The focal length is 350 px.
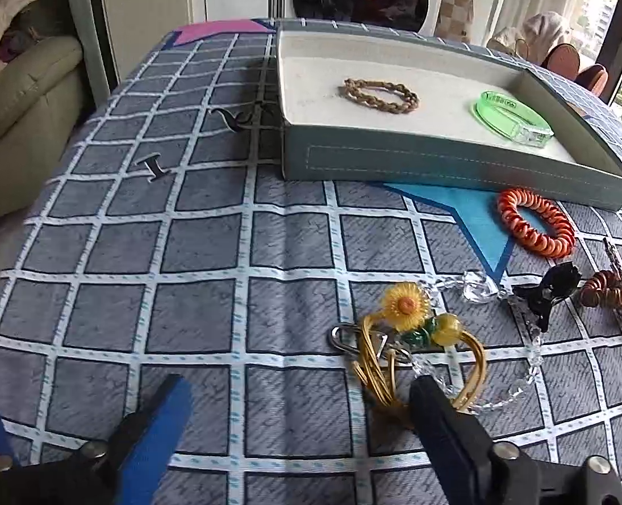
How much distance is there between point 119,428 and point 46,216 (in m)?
0.16

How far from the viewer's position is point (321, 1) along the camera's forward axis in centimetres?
101.6

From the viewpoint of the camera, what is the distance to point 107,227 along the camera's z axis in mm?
165

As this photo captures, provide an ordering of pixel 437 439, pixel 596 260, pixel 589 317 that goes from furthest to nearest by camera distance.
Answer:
pixel 596 260 → pixel 589 317 → pixel 437 439

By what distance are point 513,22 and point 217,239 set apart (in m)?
1.36

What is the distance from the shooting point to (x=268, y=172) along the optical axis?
0.19 meters

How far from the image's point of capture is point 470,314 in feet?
0.47

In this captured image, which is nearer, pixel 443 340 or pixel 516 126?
pixel 443 340

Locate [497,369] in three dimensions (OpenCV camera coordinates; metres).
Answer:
(0.079, 0.047, 0.127)

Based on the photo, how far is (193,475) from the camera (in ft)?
0.32

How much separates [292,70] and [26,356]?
29.6 centimetres

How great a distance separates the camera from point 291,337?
0.13 metres

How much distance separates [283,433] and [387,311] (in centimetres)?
5.8

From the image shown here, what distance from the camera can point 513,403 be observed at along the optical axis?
4.61 inches

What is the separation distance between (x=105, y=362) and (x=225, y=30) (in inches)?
17.34

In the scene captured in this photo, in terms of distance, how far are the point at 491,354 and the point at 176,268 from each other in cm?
14.3

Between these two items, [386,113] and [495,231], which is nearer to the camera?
[495,231]

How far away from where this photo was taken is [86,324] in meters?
0.13

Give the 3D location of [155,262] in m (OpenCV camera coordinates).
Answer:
(-0.072, 0.004, 0.152)

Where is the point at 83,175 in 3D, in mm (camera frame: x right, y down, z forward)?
(-147, -55, 191)

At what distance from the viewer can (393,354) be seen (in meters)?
0.13

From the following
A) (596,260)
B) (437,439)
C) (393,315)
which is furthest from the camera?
(596,260)
